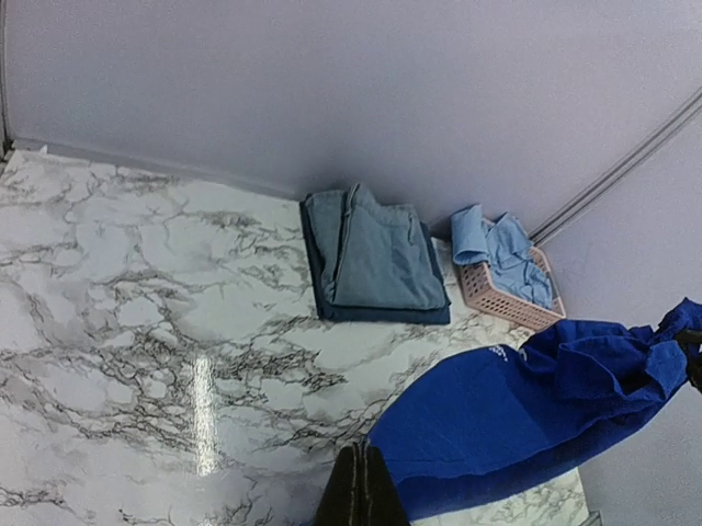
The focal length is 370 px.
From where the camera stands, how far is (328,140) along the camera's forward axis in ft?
1.888

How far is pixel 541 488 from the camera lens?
57.0cm

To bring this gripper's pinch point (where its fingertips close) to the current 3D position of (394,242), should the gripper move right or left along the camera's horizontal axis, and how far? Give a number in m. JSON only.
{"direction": "right", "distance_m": 0.061}

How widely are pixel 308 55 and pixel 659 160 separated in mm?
805

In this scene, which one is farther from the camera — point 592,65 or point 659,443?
point 659,443

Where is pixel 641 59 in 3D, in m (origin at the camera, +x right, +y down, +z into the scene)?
(0.529, -0.394, 0.472)

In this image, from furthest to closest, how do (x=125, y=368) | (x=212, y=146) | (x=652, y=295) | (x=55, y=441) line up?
(x=652, y=295), (x=212, y=146), (x=125, y=368), (x=55, y=441)

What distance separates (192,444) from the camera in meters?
0.352

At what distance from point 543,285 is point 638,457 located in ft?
1.606

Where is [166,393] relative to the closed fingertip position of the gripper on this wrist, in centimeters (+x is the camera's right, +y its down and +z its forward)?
(-21.9, 8.7, 27.4)

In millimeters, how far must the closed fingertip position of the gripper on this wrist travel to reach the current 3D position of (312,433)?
378

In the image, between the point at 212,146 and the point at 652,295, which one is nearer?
the point at 212,146

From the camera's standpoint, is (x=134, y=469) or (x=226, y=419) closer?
(x=134, y=469)

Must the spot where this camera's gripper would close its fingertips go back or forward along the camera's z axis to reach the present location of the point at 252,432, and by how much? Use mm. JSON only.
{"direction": "forward", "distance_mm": 304}

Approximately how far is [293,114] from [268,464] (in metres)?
0.481

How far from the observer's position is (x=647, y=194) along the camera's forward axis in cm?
67.2

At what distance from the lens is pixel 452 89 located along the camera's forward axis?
52.1cm

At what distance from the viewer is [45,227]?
372mm

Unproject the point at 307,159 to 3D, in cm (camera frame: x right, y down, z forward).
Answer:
(-8.5, -18.7, 60.1)

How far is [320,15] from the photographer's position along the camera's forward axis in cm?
39.5

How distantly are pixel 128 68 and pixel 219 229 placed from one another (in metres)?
0.278

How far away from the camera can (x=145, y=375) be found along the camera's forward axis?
36.4 centimetres

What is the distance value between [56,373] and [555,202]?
100.8 centimetres

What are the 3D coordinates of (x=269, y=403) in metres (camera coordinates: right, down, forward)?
(-0.109, 0.164, 0.427)

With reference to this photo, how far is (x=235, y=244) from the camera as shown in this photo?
1.731ft

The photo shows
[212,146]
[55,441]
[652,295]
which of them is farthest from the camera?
[652,295]

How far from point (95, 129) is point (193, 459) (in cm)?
49.5
